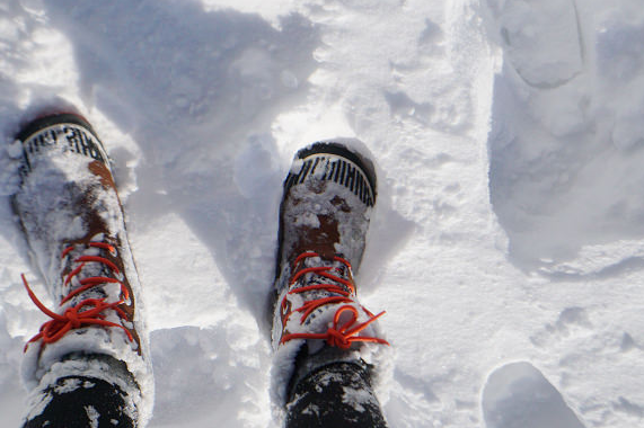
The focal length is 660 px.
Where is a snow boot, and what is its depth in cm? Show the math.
Pixel: (77, 250)
Endpoints: (52, 115), (142, 392)
Span in the image = sqrt((142 - 52)^2 + (392 - 115)^2) = 291 px
Actual span: about 29.3 cm
Distance = focal length * actual span / span in the image = 660 * 29.3 / 291 = 66.5 cm
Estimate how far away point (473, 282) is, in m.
0.657
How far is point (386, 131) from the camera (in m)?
0.700
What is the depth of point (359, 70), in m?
0.696
